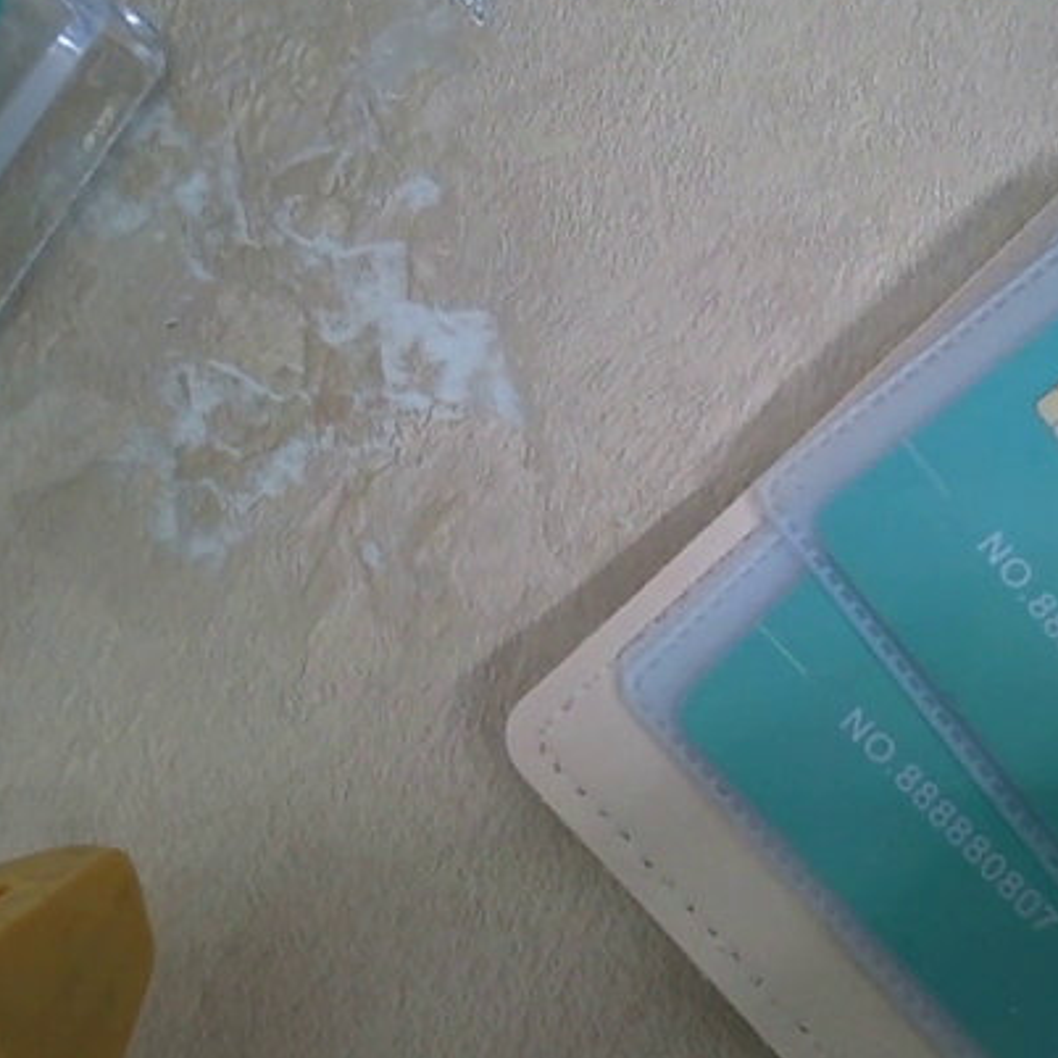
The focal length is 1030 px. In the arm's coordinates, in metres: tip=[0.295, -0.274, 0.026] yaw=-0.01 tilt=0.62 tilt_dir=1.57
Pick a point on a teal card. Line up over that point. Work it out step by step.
Teal card: at (798, 722)
Going straight down, the gripper lands at: (643, 860)
Offset right in the picture ~ 0.015 m
Offset up in the picture ~ 0.013 m
Picture right, in the arm's axes = (cos(yaw), sin(yaw)) = (cos(-0.01), sin(-0.01)) = (1.000, -0.010)
Picture up, in the arm's axes = (-sin(yaw), cos(yaw)) = (0.010, 1.000)
Move = offset right * picture right + offset up * picture up = 0.015 * (1.000, -0.010) + 0.013 * (0.010, 1.000) = (0.015, 0.013) m
Goal = tip + move = (0.295, -0.274) + (0.015, 0.013) = (0.310, -0.261) m
Length of the move = sqrt(0.015**2 + 0.013**2) = 0.01985 m
Lined up before the move (within 0.02 m)? 0.01985 < 0.02, so yes
